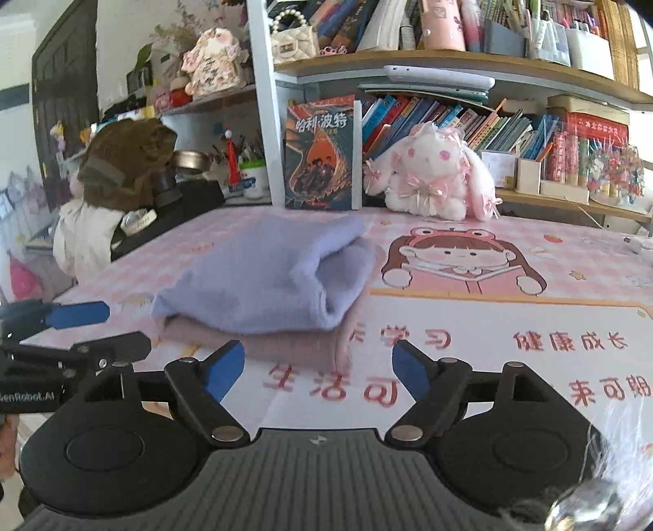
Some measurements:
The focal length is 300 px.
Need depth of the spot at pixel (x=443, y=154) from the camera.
46.0 centimetres

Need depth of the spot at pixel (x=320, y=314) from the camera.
18.9 centimetres

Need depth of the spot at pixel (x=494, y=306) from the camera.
26.4 centimetres

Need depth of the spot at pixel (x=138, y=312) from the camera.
31.9 centimetres

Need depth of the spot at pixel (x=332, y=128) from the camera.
55.4 centimetres

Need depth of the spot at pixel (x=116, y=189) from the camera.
58.7 centimetres

